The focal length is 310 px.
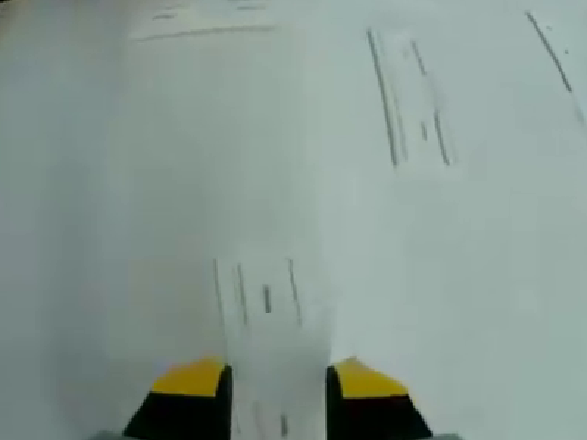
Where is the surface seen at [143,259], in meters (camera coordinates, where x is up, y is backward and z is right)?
(-0.018, -0.129, -0.068)

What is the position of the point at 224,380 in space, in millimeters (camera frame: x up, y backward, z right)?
(-53, -90, -22)

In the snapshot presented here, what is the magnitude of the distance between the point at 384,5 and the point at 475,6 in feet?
0.378

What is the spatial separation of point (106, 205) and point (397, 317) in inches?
5.90

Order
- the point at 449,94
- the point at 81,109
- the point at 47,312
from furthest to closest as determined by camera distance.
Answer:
the point at 449,94 → the point at 81,109 → the point at 47,312

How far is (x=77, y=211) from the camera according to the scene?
0.130 meters

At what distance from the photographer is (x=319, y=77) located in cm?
16.0

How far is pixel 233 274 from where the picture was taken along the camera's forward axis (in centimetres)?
13.2

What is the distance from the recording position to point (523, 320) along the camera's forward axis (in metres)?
0.140

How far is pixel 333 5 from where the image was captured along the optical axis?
178 millimetres

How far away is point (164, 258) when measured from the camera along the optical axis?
0.130 m

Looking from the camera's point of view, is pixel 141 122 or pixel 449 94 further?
pixel 449 94

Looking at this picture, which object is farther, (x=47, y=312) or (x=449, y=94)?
(x=449, y=94)

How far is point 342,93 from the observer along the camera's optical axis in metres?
0.159

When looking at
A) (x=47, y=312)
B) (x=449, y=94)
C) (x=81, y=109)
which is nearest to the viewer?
(x=47, y=312)

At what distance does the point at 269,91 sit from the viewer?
155 millimetres

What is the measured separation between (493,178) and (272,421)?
17.7 centimetres

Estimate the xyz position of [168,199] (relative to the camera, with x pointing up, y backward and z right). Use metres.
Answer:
(0.010, -0.137, -0.058)

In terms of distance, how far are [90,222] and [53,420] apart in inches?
4.51

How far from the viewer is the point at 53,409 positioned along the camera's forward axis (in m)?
0.104

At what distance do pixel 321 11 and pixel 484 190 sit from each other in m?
0.155

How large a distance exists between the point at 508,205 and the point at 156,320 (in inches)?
7.87

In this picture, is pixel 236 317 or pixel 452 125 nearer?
pixel 236 317
